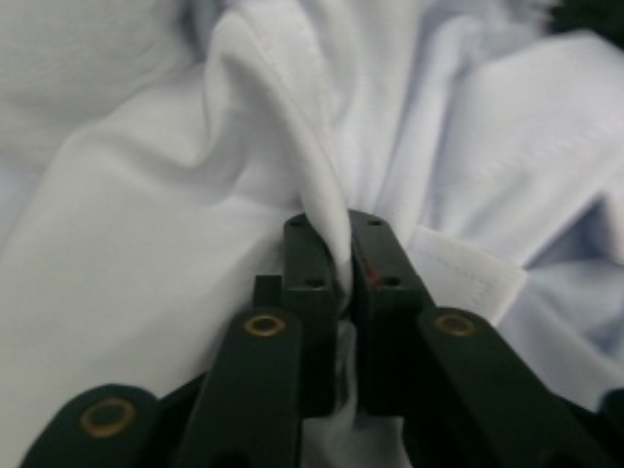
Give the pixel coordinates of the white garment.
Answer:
(152, 250)

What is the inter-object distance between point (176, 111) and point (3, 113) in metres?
0.070

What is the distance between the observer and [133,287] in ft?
0.384

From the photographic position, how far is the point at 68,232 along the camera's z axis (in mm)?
116

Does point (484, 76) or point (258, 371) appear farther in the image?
point (484, 76)

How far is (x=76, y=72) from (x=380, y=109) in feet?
0.321

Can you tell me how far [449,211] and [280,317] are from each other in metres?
0.079

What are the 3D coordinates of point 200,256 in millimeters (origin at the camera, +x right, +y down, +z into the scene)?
(-29, 6, 120)

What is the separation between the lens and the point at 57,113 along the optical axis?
148 mm

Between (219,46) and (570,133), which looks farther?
(570,133)

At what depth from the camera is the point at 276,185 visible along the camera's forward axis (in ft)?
0.396

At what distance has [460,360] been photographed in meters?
0.065

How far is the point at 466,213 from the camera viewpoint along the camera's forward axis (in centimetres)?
13.5

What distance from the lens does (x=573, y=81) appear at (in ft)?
0.471

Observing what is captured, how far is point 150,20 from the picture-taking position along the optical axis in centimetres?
13.7

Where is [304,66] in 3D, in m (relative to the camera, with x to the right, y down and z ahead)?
(-0.002, -0.042, 0.116)

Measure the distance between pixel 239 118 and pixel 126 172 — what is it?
3.5 centimetres

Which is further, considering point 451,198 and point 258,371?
point 451,198
